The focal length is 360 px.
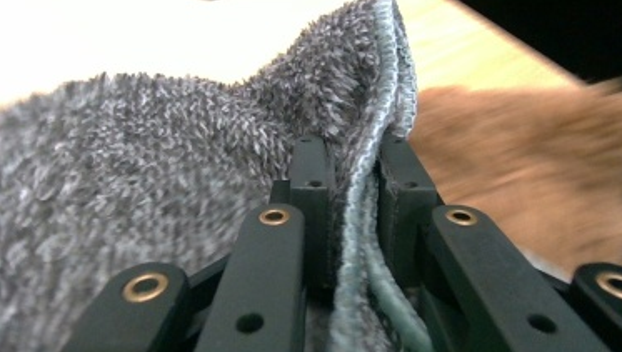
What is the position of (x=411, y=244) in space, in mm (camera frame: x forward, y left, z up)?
(85, -24, -16)

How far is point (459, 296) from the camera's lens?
61 mm

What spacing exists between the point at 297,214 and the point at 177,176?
9.3 cm

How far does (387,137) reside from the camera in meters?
0.108

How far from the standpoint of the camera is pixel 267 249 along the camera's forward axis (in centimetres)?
6.8

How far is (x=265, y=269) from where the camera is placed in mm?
63

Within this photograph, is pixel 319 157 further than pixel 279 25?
No

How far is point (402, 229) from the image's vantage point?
8.4 centimetres

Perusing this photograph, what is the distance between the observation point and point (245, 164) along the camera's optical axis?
0.151 meters

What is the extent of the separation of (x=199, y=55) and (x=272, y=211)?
0.919 feet

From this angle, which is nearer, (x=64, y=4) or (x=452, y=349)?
(x=452, y=349)

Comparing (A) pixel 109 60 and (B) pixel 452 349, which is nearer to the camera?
(B) pixel 452 349

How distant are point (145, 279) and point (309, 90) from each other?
8.5cm

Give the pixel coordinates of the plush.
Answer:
(539,159)

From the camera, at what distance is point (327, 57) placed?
0.410ft

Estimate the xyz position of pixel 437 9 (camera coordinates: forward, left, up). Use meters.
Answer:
(0.423, -0.152, 0.201)

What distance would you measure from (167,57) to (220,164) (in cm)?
20.4

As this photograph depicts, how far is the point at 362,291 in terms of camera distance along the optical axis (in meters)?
0.082
